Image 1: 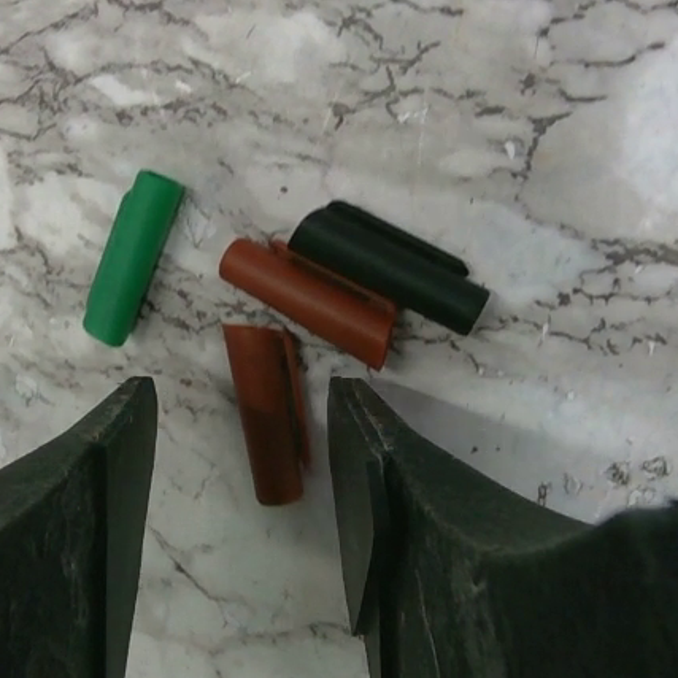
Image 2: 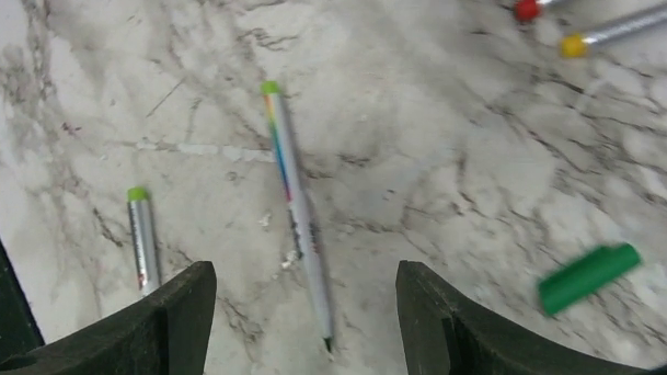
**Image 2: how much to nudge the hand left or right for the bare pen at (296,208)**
0.3 inches to the left

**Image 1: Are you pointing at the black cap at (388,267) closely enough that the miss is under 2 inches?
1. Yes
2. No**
1. Yes

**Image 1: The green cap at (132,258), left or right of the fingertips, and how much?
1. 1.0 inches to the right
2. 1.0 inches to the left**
2. 1.0 inches to the left

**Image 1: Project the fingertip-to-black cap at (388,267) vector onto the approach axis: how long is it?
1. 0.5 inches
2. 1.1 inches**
1. 0.5 inches

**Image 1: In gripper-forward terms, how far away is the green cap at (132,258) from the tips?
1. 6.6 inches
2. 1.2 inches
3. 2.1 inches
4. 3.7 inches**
2. 1.2 inches

